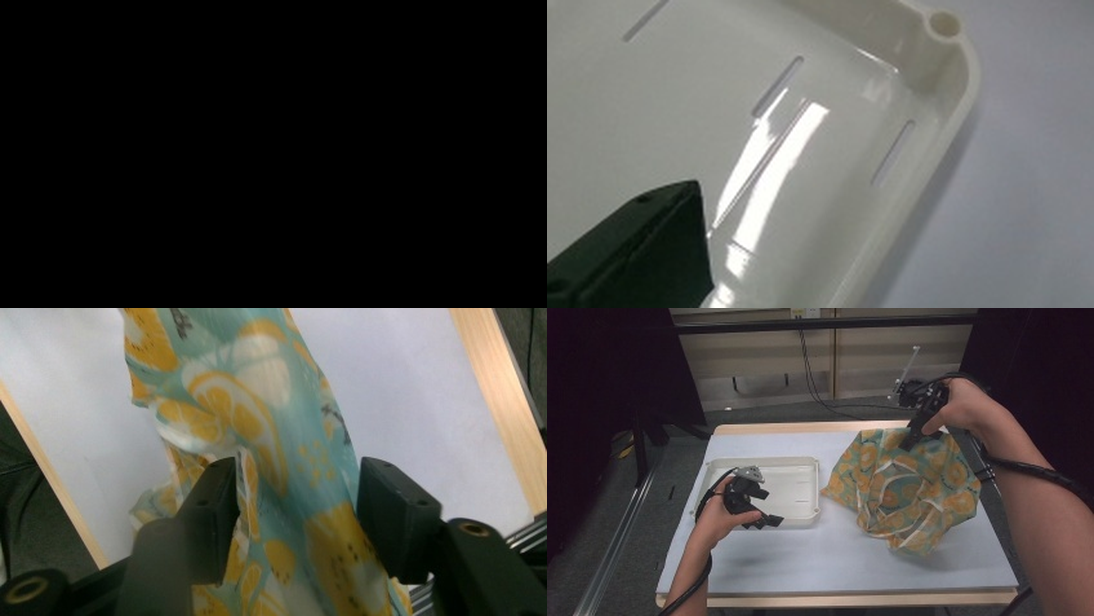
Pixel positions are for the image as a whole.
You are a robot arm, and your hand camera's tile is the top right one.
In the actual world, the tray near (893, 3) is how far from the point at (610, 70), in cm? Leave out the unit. 11.7
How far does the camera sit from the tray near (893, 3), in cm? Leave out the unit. 18.4
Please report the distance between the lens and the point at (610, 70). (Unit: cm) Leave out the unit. 20.8
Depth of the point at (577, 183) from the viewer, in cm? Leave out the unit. 18.9
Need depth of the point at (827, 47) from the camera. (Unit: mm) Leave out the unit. 216
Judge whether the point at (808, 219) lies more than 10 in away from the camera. No
